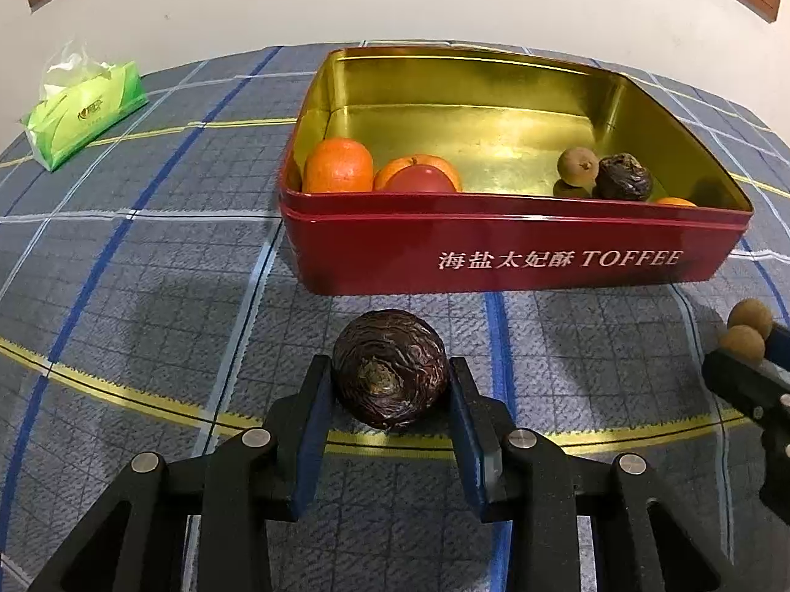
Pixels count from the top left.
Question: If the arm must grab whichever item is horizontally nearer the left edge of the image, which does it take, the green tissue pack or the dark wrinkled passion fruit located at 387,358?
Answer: The green tissue pack

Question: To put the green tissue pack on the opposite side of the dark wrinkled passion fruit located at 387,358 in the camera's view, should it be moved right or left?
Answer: Right

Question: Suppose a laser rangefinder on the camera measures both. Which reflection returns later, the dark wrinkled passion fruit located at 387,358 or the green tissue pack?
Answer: The green tissue pack

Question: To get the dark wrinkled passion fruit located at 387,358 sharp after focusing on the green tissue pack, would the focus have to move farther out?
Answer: No

